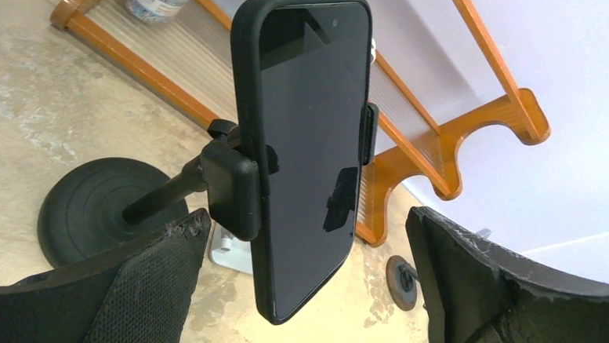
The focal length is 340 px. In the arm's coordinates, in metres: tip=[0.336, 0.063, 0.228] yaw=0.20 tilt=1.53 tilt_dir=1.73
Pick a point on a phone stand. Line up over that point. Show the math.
Phone stand: at (114, 199)
Spot straight below the gripper: (304, 219)
Offset right in the picture ≈ -0.037 m
Offset up in the picture ≈ 0.071 m
Picture right, in the arm's axes = (cos(yaw), sin(yaw)) = (cos(0.20), sin(0.20)) = (0.980, 0.199)
Picture up, in the arm's axes = (-sin(yaw), cos(yaw)) = (-0.199, 0.980)
Move = offset right × picture right + offset up × picture up = -0.037 × (0.980, 0.199) + 0.071 × (-0.199, 0.980) = (-0.050, 0.062) m
Goal = tip + move = (0.336, 0.063) + (-0.050, 0.062) = (0.286, 0.125) m
Length of the move = √((-0.050)² + 0.062²) = 0.080 m
Lined up before moving (within 0.02 m)? 0.080 ≥ 0.02, so no
